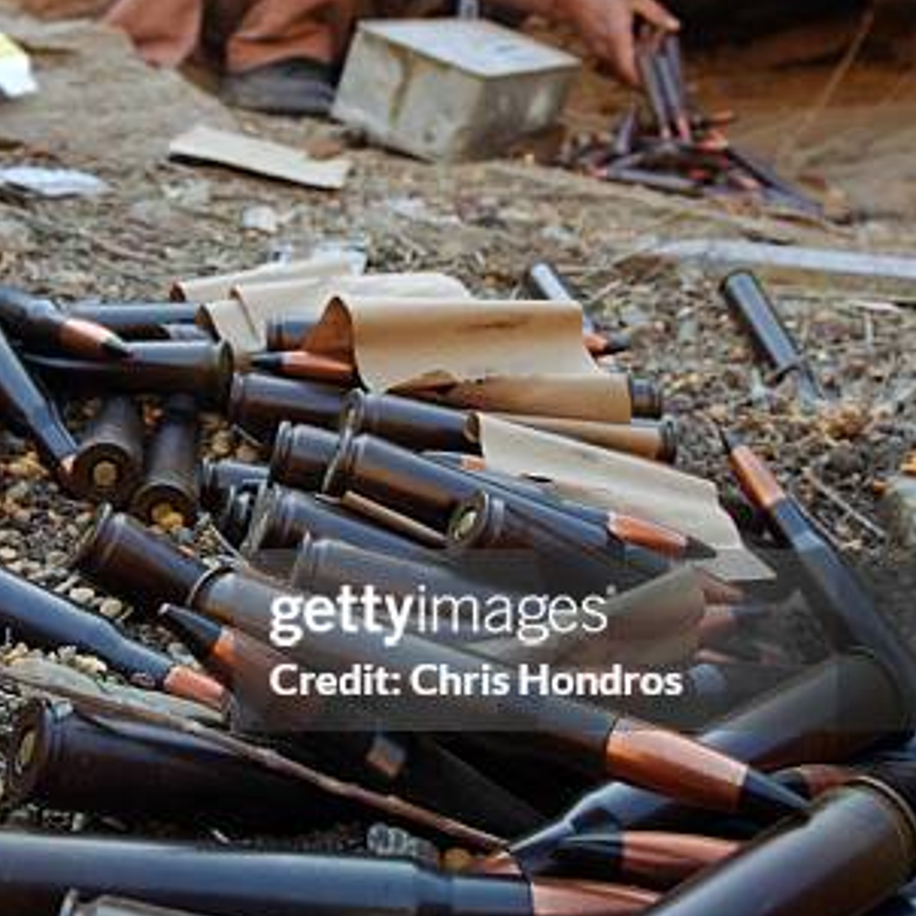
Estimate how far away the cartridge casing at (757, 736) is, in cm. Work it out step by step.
Edge pixels: (534, 872), (894, 672)
Physical span: about 10.2 cm
Apparent span = sqrt((894 - 534)^2 + (872 - 672)^2) = 412 px
Focal length: about 1520 px
Depth = focal length * physical span / apparent span = 1520 * 10.2 / 412 = 37.6 cm
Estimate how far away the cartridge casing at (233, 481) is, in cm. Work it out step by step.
Edge pixels: (200, 481), (269, 481)
Physical span: about 2.3 cm
Apparent span = 269 - 200 = 69 px
Depth = focal length * physical span / apparent span = 1520 * 2.3 / 69 = 50.7 cm
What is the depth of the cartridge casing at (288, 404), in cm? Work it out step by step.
Edge pixels: (228, 401), (341, 422)
Physical span: about 4.2 cm
Apparent span = sqrt((341 - 228)^2 + (422 - 401)^2) = 115 px
Depth = focal length * physical span / apparent span = 1520 * 4.2 / 115 = 55.5 cm
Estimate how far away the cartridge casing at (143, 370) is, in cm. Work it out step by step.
Edge pixels: (28, 352), (233, 378)
Physical span: about 7.7 cm
Apparent span = sqrt((233 - 28)^2 + (378 - 352)^2) = 207 px
Depth = focal length * physical span / apparent span = 1520 * 7.7 / 207 = 56.5 cm
